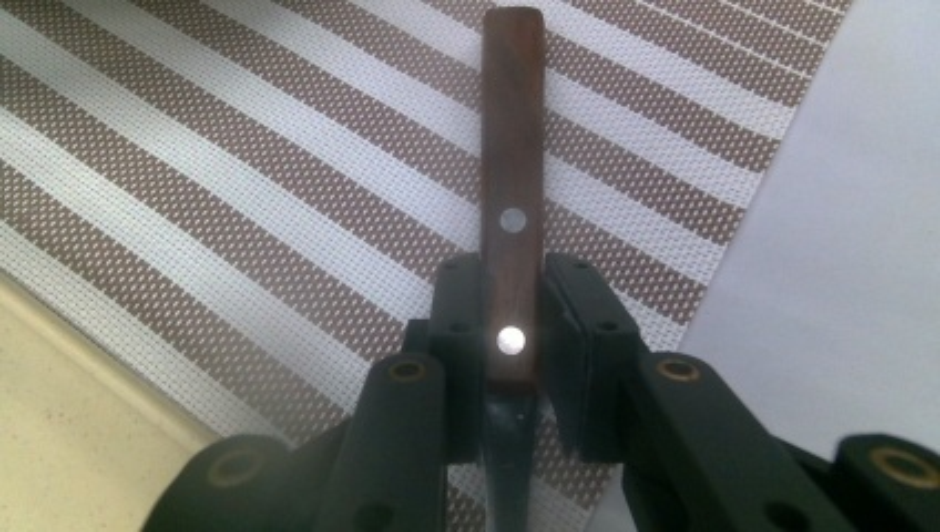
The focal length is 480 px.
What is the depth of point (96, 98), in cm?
13.0
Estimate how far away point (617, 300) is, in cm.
7.8
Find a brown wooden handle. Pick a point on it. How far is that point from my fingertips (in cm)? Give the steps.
Where the fingertips would meet: pixel (507, 293), depth ≈ 11.2 cm
Brown wooden handle: pixel (513, 27), depth ≈ 10.2 cm
Forward = object depth - fingertip depth = 10.2 - 11.2 = -1.0 cm
Right of the fingertips ≈ 0.0 cm
Down from the fingertips ≈ -5.7 cm
Straight-line distance = √(forward² + right² + down²) = √((-1.0)² + 0.0² + (-5.7)²) = 5.8 cm
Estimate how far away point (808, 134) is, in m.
0.124
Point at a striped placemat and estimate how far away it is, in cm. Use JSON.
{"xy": [240, 138], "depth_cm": 12.6}
